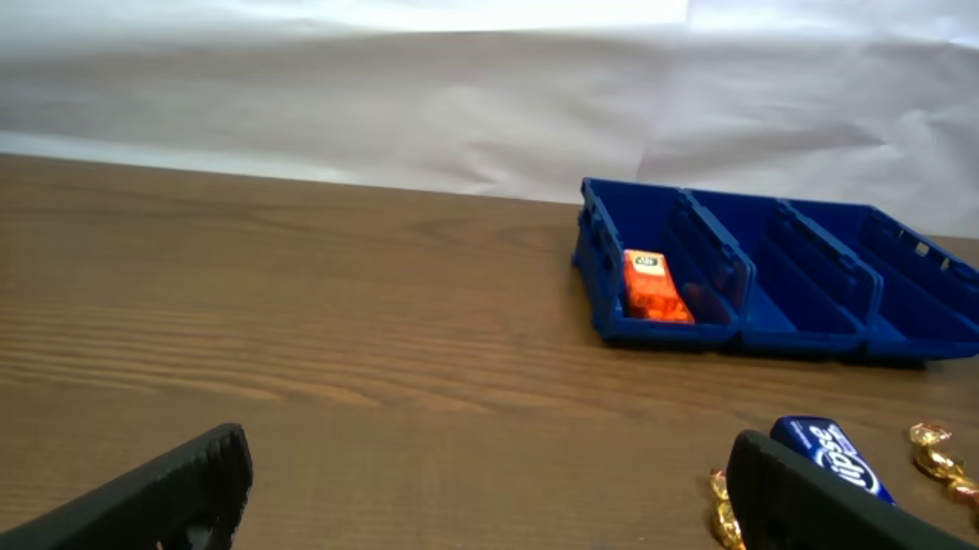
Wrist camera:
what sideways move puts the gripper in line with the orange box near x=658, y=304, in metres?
right: 0.124 metres
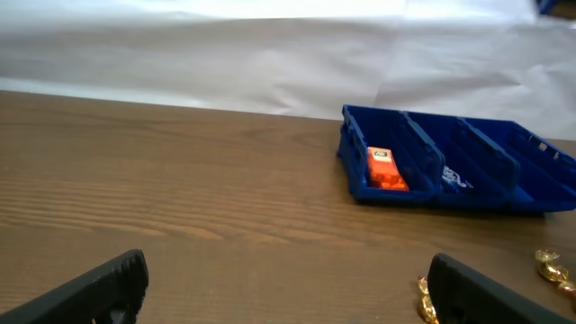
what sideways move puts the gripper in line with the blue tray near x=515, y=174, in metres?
right: 0.281 metres
